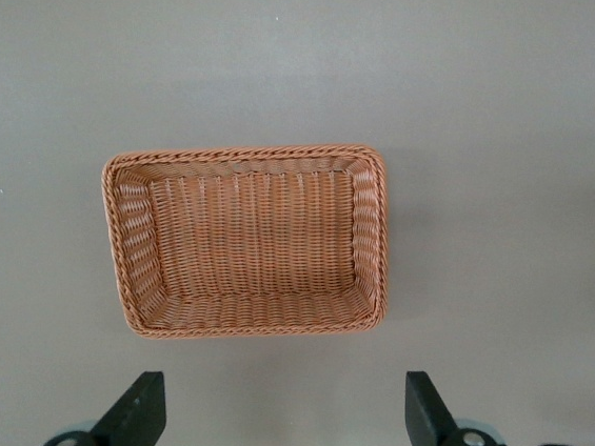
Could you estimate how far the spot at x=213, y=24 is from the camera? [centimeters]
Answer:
51.1cm
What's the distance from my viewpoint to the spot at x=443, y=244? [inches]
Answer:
22.3in
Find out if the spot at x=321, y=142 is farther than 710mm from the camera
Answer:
no
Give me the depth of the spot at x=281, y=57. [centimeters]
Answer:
51.7cm
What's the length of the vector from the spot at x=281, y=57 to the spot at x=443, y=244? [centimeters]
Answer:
33.3cm
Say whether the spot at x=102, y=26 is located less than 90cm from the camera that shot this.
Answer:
yes
